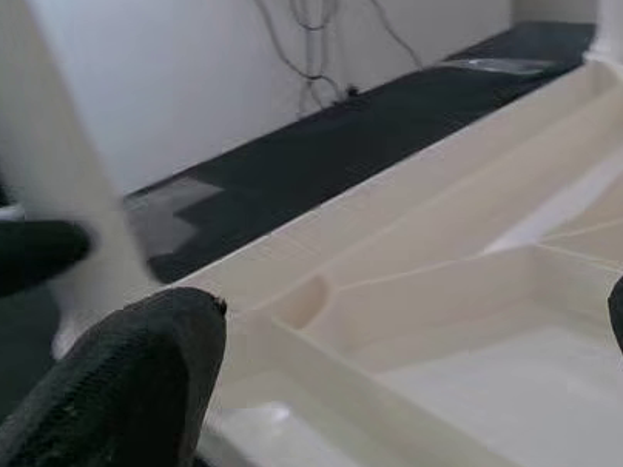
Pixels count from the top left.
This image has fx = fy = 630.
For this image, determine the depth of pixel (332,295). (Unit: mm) Estimated at 252 millimetres.
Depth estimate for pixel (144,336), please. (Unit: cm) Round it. 8 centimetres.
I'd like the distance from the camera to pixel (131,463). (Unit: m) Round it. 0.07 metres, roughly.
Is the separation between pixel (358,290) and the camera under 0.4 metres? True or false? True.
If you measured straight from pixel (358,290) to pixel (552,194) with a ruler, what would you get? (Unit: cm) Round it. Looks like 14 centimetres.
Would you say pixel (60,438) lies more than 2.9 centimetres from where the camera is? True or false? True.
